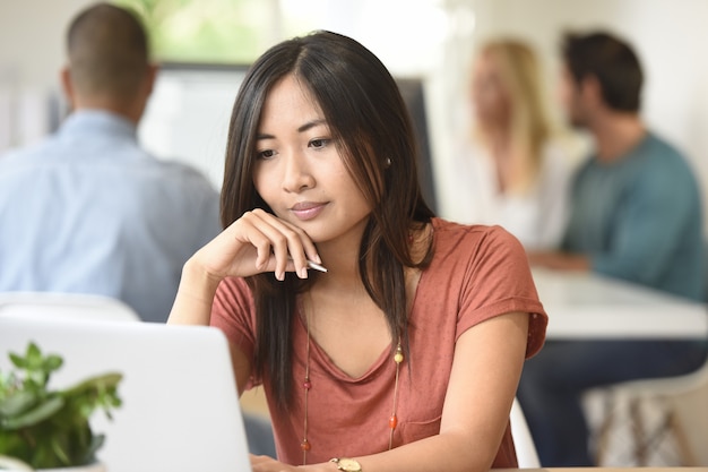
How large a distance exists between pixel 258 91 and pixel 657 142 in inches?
177

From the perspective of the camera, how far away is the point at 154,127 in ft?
18.3

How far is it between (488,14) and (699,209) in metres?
3.78

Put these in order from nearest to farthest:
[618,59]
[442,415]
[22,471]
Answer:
[22,471] < [442,415] < [618,59]

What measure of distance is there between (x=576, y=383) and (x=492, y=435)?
373 cm

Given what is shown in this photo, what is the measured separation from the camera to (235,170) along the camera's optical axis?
7.41ft

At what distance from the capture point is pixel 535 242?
26.2 ft

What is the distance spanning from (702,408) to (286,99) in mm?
5220

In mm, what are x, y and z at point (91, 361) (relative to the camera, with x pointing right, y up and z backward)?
(-185, -88, -1365)

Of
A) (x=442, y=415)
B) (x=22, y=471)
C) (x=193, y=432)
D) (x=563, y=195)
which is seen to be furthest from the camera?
(x=563, y=195)

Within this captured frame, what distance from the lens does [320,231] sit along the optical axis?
2.26m

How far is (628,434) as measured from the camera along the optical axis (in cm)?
783

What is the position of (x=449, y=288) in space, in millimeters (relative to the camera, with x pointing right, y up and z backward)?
(116, -63, -2359)

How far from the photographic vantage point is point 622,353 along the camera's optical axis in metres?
5.72

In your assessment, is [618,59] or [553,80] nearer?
[618,59]

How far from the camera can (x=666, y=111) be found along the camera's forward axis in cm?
883

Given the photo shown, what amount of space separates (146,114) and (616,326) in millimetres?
1606

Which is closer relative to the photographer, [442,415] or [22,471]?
[22,471]

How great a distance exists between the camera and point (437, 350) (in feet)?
7.65

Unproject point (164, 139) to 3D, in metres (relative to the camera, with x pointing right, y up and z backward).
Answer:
(-0.52, 0.27, -5.38)

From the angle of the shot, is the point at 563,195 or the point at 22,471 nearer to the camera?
the point at 22,471

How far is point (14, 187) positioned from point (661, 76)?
5.24 meters

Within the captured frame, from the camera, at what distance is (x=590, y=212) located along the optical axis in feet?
24.0
